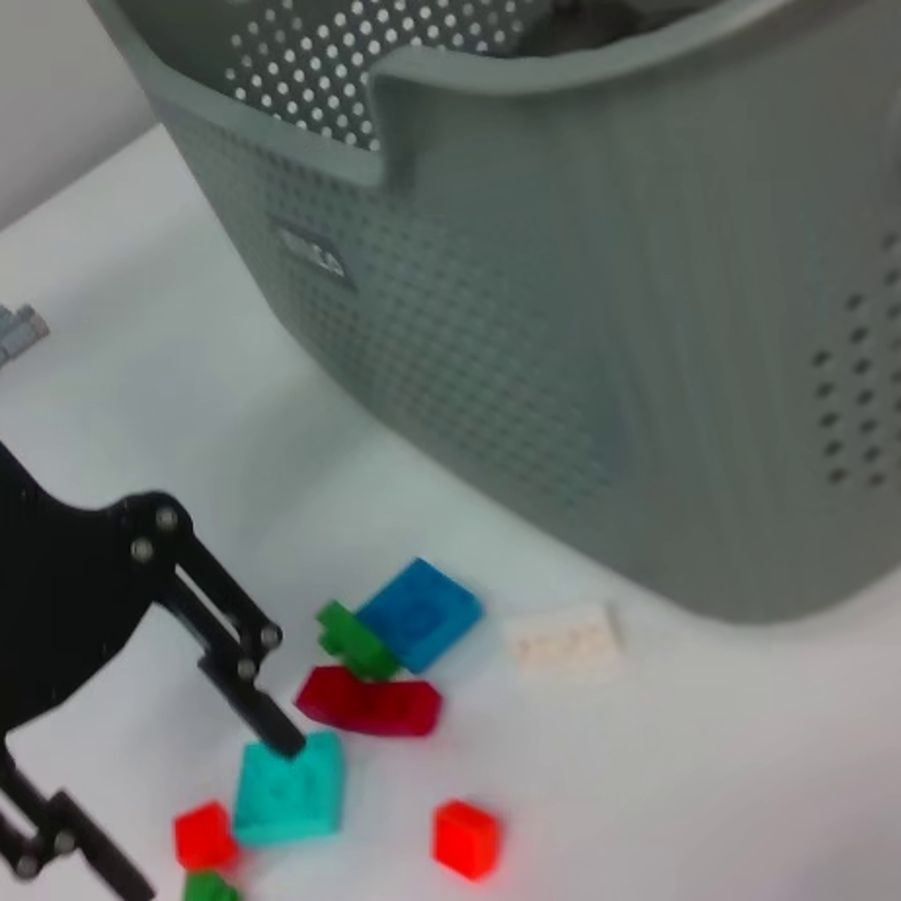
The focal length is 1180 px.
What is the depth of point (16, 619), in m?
0.30
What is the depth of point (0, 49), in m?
0.76
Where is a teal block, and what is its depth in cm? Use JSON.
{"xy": [289, 786], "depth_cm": 35.8}
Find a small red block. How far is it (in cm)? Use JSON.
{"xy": [465, 835], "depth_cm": 31.8}
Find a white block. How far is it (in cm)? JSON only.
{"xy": [562, 640], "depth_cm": 35.7}
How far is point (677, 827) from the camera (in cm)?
31.1
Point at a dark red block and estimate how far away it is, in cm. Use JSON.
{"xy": [369, 701], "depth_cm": 37.0}
